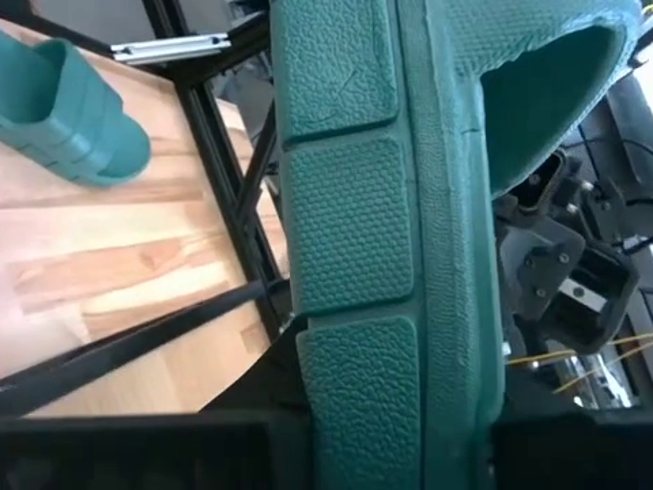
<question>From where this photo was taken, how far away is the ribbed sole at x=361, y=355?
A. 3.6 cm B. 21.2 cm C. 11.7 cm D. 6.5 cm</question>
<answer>D</answer>
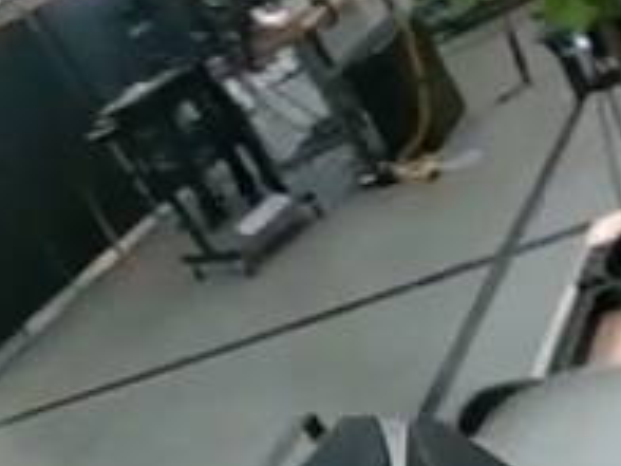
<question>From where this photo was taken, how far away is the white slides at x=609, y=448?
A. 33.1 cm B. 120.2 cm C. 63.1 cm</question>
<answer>A</answer>
